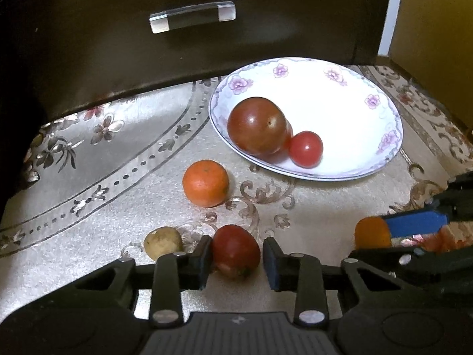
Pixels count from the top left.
Question: i need the depth for the small red tomato located at (x=307, y=145)
Answer in a sentence.
Answer: The camera is 179 millimeters from the small red tomato located at (x=307, y=145).

Question: the small red tomato located at (x=307, y=145), width
Tell me briefly.
Answer: Somewhere near 26 millimeters.

Question: How far is the plate from me, looking through this camera? Answer in a sentence.
Answer: It's 251 millimeters away.

